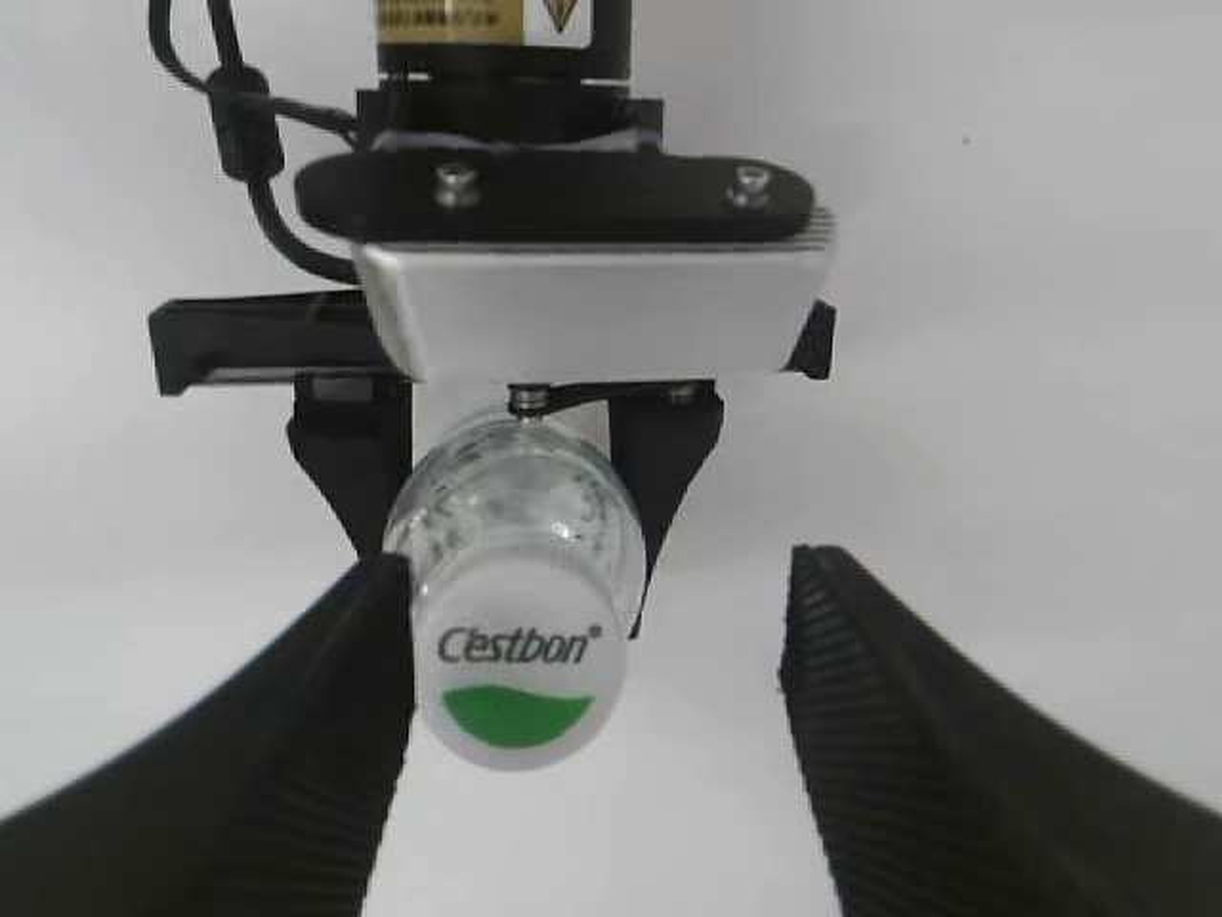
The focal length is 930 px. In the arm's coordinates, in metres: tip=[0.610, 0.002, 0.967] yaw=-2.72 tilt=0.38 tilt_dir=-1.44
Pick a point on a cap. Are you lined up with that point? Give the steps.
Cap: at (518, 679)
Where the gripper would land: (592, 590)
Error right in the picture ~ -0.011 m
Error up in the picture ~ -0.013 m
Picture right, in the arm's axes = (cos(yaw), sin(yaw)) = (cos(-2.72), sin(-2.72)) = (-0.912, -0.409)
Picture up, in the arm's axes = (-sin(yaw), cos(yaw)) = (0.409, -0.912)
Move = error right * picture right + error up * picture up = -0.011 * (-0.912, -0.409) + (-0.013) * (0.409, -0.912) = (0.005, 0.016) m
Target = tip + move = (0.610, 0.002) + (0.005, 0.016) = (0.615, 0.018) m
Length of the move = sqrt(0.005**2 + 0.016**2) = 0.017 m
Lined up (within 0.02 m)? 0.017 < 0.02, so yes
